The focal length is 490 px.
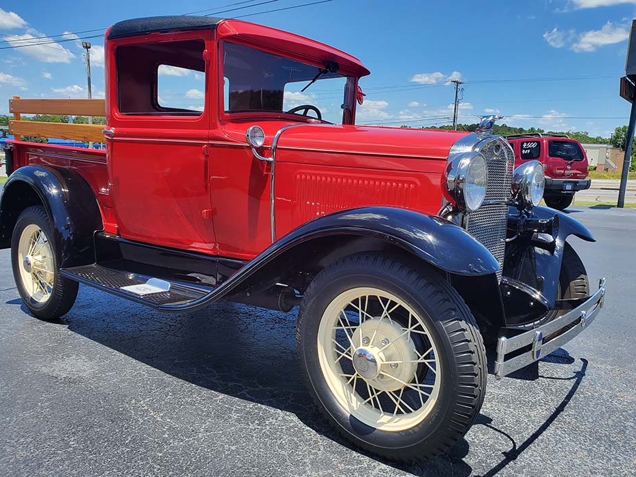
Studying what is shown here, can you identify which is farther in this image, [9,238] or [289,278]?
[9,238]

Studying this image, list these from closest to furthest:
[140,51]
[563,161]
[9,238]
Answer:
1. [140,51]
2. [9,238]
3. [563,161]

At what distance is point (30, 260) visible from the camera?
154 inches

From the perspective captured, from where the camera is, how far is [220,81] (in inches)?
116

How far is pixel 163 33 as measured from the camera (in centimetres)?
310

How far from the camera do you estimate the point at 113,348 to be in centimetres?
334

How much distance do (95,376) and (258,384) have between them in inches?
38.0

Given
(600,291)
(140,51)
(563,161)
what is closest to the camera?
(600,291)

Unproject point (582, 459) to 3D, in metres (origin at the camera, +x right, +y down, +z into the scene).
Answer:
(1.15, 0.96, 2.16)

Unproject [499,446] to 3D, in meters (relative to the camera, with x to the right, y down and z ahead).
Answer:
(0.83, 0.95, 2.26)

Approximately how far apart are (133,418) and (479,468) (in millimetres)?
1631

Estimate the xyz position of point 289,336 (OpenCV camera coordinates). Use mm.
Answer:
(-212, 728, 3649)

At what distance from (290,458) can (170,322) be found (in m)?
2.07

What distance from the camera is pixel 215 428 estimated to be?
7.73 ft

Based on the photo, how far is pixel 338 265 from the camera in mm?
2268

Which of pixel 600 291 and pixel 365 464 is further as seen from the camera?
pixel 600 291

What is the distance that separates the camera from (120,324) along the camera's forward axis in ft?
12.5

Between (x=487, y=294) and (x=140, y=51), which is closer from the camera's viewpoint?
(x=487, y=294)

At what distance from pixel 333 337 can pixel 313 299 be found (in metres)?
0.21

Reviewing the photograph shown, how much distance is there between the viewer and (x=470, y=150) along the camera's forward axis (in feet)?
7.81

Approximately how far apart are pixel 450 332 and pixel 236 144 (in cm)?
167

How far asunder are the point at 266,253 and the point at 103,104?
2258 mm

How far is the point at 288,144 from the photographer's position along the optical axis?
283 centimetres
